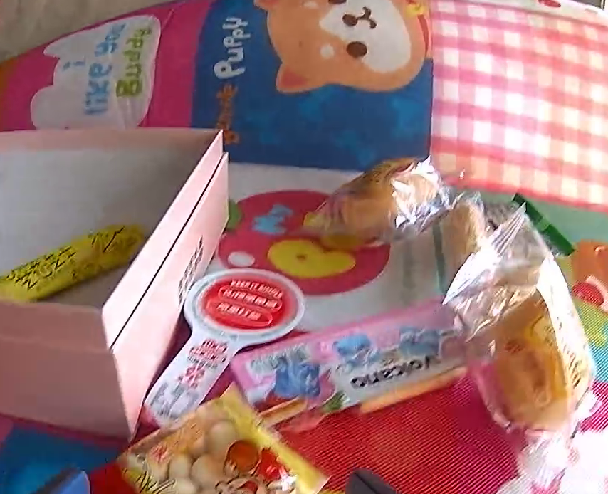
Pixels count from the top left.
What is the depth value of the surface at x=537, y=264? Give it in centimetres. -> Around 22.7 cm.
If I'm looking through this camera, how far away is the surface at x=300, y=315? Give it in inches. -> Close to 10.5 in.
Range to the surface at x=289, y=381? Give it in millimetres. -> I'd estimate 220 mm.
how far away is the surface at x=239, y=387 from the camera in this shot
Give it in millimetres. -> About 222 mm from the camera.
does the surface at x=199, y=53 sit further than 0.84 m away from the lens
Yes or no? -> no
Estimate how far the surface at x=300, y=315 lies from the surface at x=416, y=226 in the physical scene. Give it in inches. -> 4.1 in
